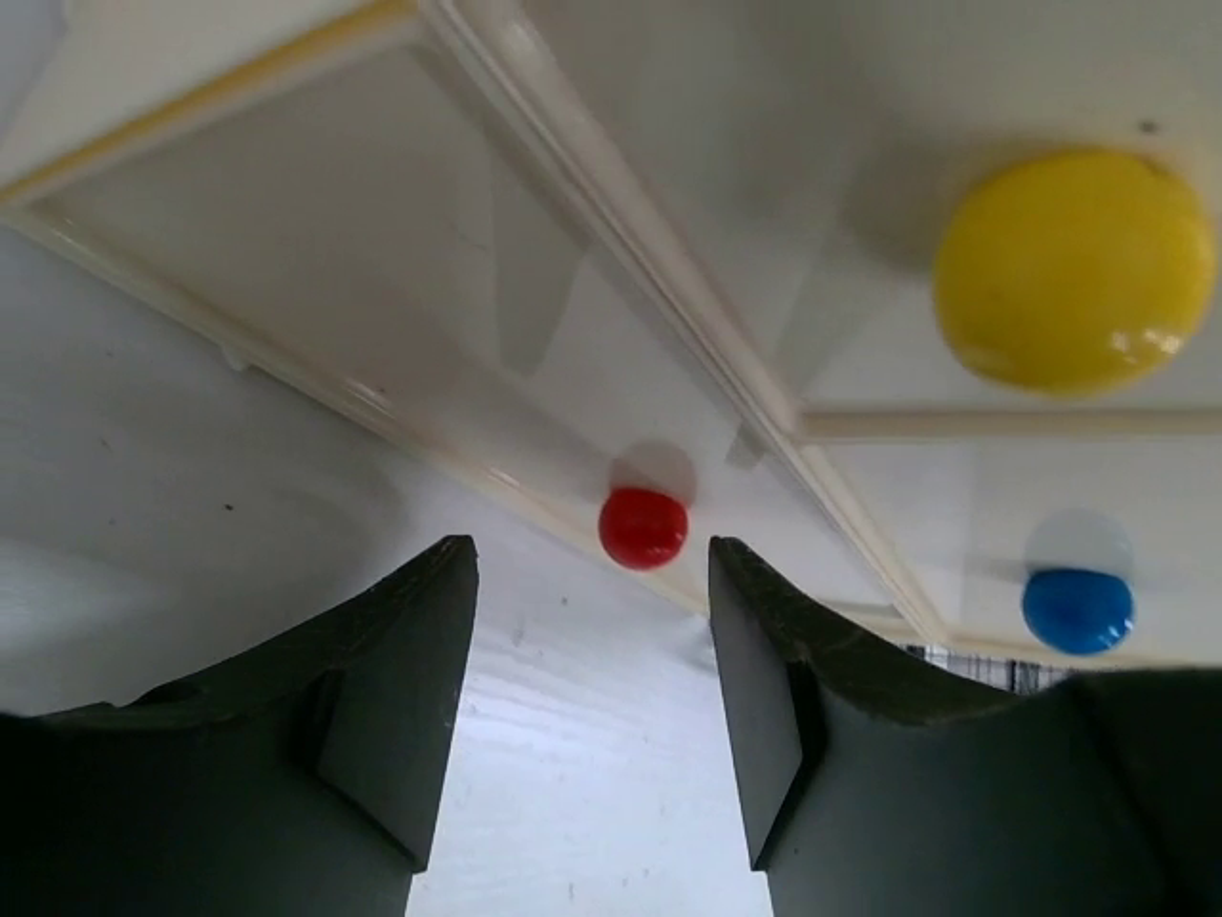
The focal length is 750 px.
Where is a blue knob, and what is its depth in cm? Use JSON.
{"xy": [1077, 608], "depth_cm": 14.0}
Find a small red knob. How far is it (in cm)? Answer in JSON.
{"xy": [644, 528], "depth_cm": 15.4}
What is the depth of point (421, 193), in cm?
7.3
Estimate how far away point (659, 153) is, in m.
0.06
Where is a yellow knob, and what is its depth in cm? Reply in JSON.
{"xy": [1072, 272], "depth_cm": 5.4}
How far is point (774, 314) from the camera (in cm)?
7.9
